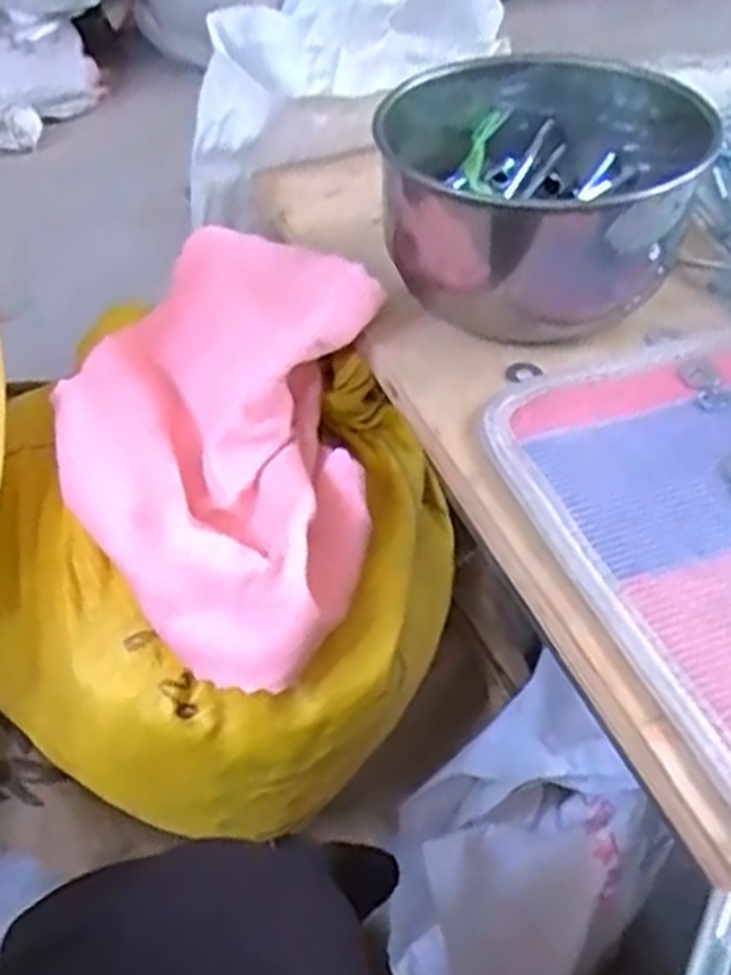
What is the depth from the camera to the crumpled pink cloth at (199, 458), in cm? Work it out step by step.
Opposite edges: (217, 229), (217, 687)
True size parallel to the image plane ≈ 24.4 cm
Size in pixels = 687 − 229 = 458 px
Focal length ≈ 970 px
Distance = focal length × true size / size in pixels = 970 × 24.4 / 458 = 51.7 cm
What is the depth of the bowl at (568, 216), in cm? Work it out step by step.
Opposite edges: (374, 140), (723, 140)
True size parallel to the image plane ≈ 19.1 cm
Size in pixels = 723 − 374 = 349 px
Distance = focal length × true size / size in pixels = 970 × 19.1 / 349 = 53.1 cm
